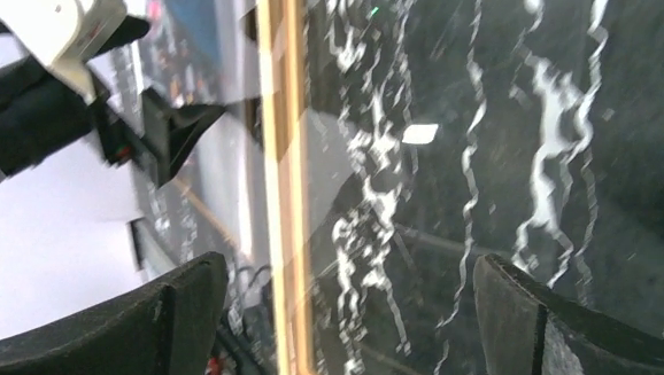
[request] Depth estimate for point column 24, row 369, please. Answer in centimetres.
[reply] Around 6.5cm.
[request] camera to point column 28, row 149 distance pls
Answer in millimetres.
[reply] About 309mm from the camera.
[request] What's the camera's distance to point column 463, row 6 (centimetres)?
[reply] The depth is 19.9cm.
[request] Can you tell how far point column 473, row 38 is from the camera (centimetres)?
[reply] Estimated at 19.8cm.
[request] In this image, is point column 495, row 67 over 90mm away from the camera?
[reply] Yes.
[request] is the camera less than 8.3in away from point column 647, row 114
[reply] Yes.
